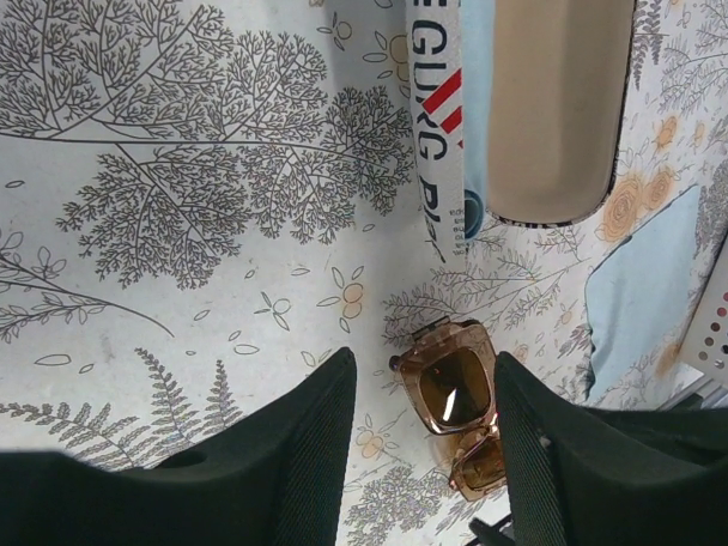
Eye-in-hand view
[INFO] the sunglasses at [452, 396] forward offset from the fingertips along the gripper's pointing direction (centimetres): 3
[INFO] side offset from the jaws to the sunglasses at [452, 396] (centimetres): 1 right
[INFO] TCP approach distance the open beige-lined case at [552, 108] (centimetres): 11
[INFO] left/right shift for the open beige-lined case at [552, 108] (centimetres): 5 right
